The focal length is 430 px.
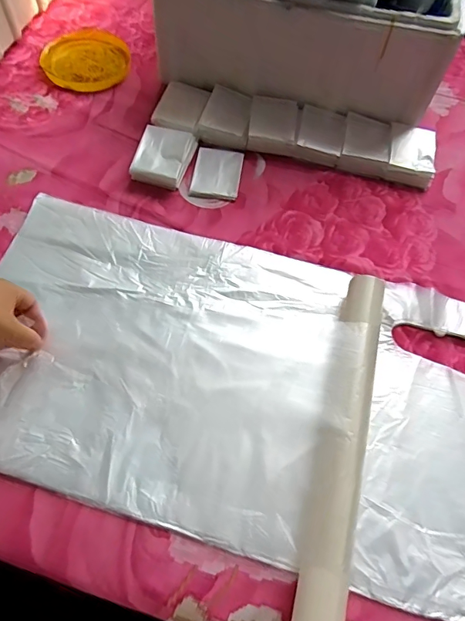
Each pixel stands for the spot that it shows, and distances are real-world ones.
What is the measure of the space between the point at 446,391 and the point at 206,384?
24.7 centimetres

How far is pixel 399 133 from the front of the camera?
60.0 cm

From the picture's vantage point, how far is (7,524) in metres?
0.38

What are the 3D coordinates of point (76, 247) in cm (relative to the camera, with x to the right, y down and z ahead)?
(-18.4, -7.5, 51.0)

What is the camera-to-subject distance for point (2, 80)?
64.4 cm

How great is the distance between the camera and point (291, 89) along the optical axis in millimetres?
615

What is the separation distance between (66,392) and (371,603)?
0.33 meters

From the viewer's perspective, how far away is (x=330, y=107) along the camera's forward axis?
0.62 metres

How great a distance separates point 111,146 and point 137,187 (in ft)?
0.26

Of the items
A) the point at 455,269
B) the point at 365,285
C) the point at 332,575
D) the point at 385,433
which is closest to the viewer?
the point at 332,575

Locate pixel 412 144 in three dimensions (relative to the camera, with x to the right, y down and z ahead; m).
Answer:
(0.244, -0.226, 0.590)

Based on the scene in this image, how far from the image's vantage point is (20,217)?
1.758 ft

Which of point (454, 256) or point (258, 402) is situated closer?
point (258, 402)

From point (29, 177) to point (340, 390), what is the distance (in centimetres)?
47.3

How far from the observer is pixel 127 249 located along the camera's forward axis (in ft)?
1.69

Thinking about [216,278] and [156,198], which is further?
[156,198]

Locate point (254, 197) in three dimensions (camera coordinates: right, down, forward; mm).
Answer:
(28, -147, 565)

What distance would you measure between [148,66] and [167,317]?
44.5 cm

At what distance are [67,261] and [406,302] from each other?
0.39 m

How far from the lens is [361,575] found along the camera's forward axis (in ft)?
1.20

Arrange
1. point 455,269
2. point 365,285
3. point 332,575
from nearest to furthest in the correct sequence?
point 332,575, point 365,285, point 455,269

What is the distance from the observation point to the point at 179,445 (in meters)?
0.42

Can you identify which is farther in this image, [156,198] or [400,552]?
[156,198]
